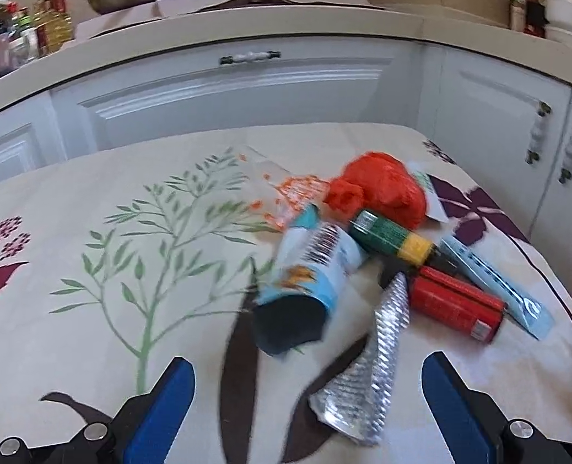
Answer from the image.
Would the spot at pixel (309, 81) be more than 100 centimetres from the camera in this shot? No
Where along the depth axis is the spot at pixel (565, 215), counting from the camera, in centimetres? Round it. Approx. 44 centimetres
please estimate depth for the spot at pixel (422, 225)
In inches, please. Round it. Approx. 9 inches
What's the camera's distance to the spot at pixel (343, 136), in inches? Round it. Approx. 16 inches
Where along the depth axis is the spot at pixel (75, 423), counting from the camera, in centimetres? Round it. Approx. 12 centimetres
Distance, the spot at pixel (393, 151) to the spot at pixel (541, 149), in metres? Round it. Approx. 0.36 metres
